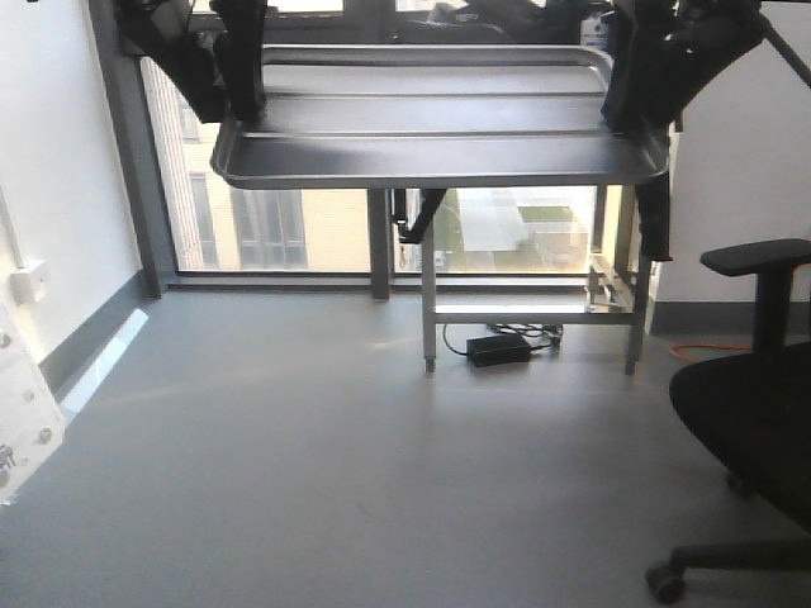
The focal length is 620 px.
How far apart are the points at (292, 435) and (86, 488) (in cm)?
47.2
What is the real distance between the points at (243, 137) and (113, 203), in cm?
202.5
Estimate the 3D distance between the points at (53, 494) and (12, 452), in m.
0.140
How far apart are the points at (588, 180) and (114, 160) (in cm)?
213.1
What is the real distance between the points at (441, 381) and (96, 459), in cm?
90.4
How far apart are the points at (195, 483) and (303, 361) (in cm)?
53.8
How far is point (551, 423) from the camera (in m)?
1.580
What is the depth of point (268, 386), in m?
1.777
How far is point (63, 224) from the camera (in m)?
1.816
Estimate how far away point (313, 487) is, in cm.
138.6
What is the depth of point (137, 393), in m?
1.745
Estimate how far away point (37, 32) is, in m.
1.751
